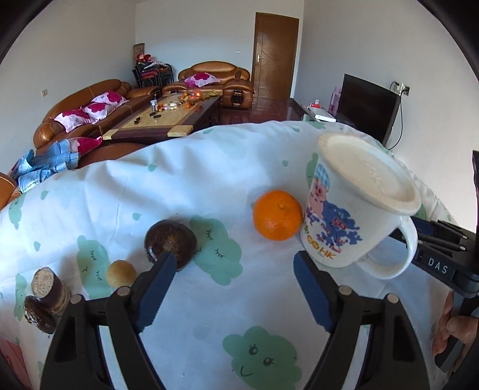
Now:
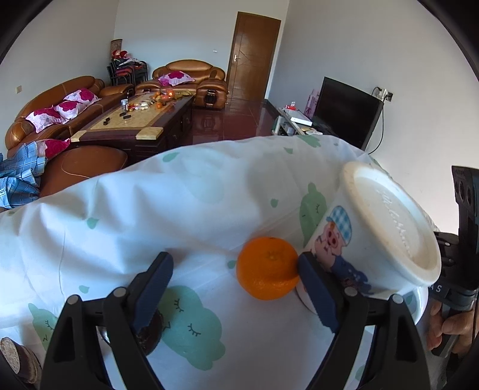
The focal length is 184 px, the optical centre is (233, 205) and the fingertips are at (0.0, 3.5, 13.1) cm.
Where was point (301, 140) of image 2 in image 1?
[308, 123]
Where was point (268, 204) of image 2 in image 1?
[280, 163]
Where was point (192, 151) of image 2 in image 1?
[222, 128]
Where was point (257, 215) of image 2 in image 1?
[272, 171]
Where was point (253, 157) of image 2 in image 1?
[267, 133]
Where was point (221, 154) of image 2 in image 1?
[243, 130]
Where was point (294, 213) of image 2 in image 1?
[301, 173]
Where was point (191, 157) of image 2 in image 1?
[222, 131]
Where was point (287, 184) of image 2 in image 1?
[294, 151]
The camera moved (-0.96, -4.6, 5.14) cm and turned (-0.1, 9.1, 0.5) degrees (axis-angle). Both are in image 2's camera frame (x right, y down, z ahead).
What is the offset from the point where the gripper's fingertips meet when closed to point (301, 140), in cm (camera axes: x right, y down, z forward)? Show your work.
Same point in image 1: (308, 123)
Lens distortion: too large to triangulate
Estimated depth ≈ 20.3 cm
Right of the camera ≈ 8.3 cm
Down from the camera ≈ -7.9 cm
From the fingertips = (right, down, depth) - fingertips = (8.3, -7.9, 20.3) - (0.0, 3.5, 13.1) = (8.3, -11.4, 7.2) cm
Between the fingers? no
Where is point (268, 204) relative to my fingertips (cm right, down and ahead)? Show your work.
Same point in image 1: (280, 163)
Lens distortion: small
With the camera's turn undone = (280, 163) rotated by (0.1, -9.1, -0.5) degrees = (249, 164)
Disparity in y = 164 - 204 = -40 px
Pixels from centre = 164 - 205 = -41 px
Depth = (focal length · move down - pixels from centre · move ahead) / disparity = (184 · (-4.6) - (-41) · 5.14) / (-40) = (-846.4 - (-210.74)) / (-40) = -635.66 / (-40) = 15.9 cm
Right of the camera = (x - centre x) · depth / focal length = (268 - 233) · 15.9 / 184 = 3.0 cm
Down from the camera = (y - centre y) · depth / focal length = (204 - 205) · 15.9 / 184 = -0.1 cm
From the fingertips = (right, down, depth) - fingertips = (3.0, -0.1, 15.9) - (0.0, 3.5, 13.1) = (3.0, -3.6, 2.8) cm
Between the fingers? no
